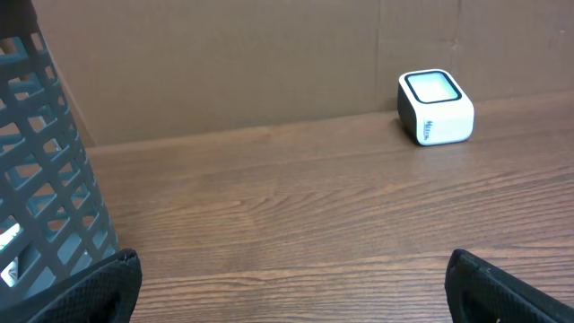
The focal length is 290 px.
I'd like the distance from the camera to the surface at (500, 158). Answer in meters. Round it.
0.42
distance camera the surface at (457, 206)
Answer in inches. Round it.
14
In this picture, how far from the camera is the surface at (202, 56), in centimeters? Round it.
57
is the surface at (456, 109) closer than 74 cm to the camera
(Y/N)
Y.
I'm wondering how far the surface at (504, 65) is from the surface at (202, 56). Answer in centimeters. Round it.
60
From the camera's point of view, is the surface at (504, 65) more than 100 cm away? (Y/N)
N.
